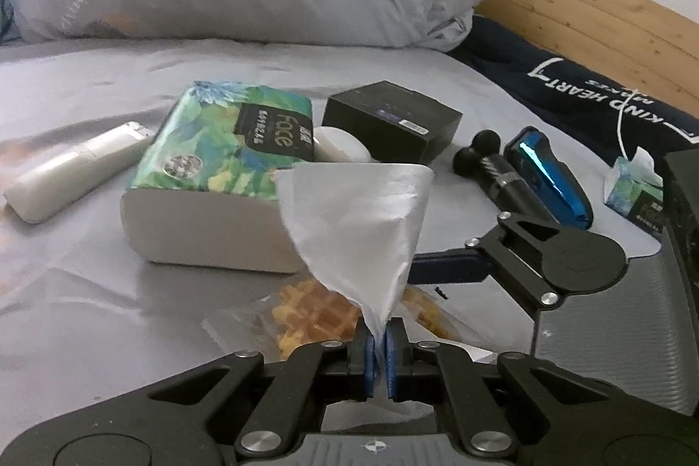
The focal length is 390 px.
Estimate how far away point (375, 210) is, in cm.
15.3
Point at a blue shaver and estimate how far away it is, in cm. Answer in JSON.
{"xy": [548, 177], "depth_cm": 37.1}
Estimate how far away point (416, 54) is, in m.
0.813
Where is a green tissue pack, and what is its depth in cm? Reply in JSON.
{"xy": [221, 172], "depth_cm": 17.3}
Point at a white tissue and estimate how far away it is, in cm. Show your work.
Position in the image: (361, 234)
Endpoints: (278, 203), (412, 259)
Span in pixels = sqrt((412 - 278)^2 + (259 - 203)^2) = 145 px
Physical span: about 5.6 cm
Depth = focal length * physical span / span in pixels = 390 * 5.6 / 145 = 15.1 cm
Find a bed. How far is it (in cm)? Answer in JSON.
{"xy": [55, 297], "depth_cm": 14.3}
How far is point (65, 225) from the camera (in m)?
0.176
